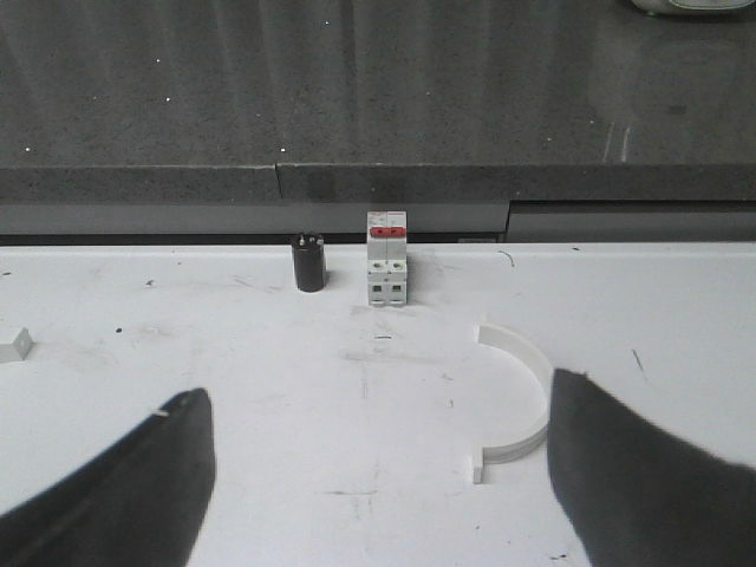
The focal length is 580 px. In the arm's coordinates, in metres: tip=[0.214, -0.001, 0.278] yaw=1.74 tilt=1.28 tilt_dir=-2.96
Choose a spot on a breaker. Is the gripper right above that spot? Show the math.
Breaker: pixel (386, 225)
Spot straight below the gripper: below the picture
Offset right in the picture: about -0.002 m
Offset up in the picture: about 0.357 m
Picture right, in the arm's axes = (cos(yaw), sin(yaw)) = (cos(1.74), sin(1.74)) = (-0.168, 0.986)
Picture up, in the arm's axes = (-sin(yaw), cos(yaw)) = (-0.986, -0.168)
Move = offset right * picture right + offset up * picture up = -0.002 * (-0.168, 0.986) + 0.357 * (-0.986, -0.168) = (-0.352, -0.062) m
Goal = tip + move = (0.214, -0.001) + (-0.352, -0.062) = (-0.138, -0.063) m
Length of the move = sqrt((-0.352)^2 + (-0.062)^2) = 0.357 m
Lined up (within 0.02 m)? 0.357 >= 0.02, so no
